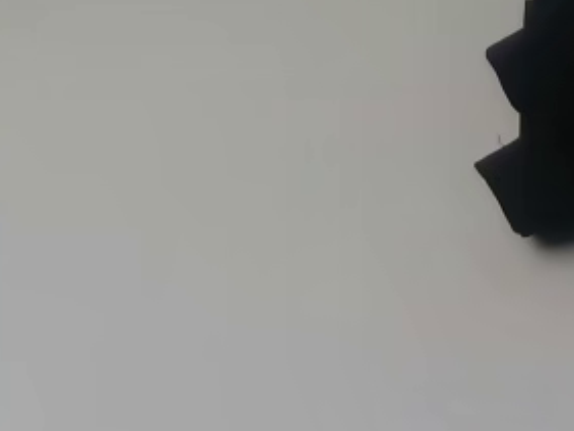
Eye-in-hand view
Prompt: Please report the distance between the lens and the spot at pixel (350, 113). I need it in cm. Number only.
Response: 51

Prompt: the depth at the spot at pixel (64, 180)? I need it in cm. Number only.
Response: 49

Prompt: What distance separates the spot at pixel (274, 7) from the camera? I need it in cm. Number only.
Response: 55

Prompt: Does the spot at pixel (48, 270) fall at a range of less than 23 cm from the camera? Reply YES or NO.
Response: NO

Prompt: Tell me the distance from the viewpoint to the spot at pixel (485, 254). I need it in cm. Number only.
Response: 46

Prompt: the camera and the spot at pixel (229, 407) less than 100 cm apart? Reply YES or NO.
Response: YES

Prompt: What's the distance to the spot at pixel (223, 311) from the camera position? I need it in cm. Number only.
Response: 45

